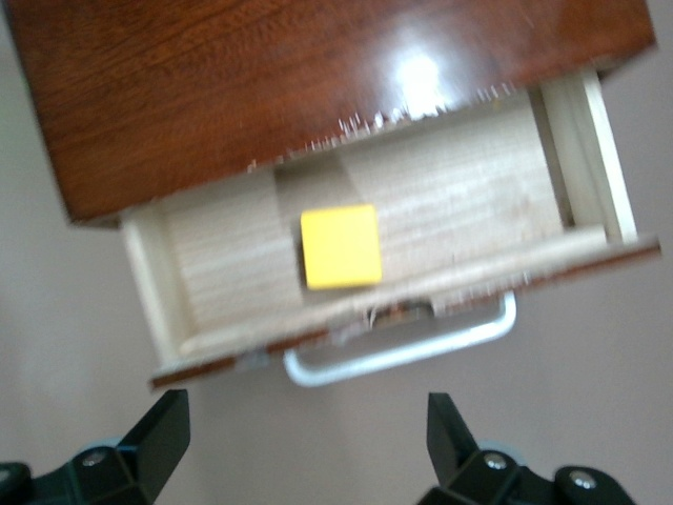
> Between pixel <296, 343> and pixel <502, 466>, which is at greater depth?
pixel <296, 343>
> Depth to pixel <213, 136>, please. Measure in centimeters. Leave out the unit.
23
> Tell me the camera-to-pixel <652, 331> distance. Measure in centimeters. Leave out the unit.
43
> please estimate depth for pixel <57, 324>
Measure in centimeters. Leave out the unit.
44
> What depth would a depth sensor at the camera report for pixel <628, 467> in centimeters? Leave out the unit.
43
